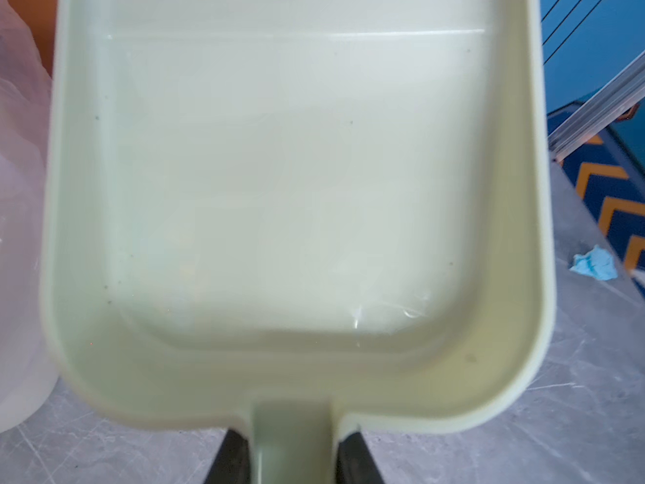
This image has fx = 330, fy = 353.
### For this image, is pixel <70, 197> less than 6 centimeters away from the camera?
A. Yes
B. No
B

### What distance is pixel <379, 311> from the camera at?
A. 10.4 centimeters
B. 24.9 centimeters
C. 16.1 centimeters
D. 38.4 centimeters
A

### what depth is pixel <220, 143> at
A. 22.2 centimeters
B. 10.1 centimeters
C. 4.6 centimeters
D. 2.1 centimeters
B

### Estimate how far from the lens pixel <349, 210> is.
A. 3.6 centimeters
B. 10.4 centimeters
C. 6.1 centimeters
B

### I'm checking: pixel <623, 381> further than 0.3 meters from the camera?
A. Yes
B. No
A

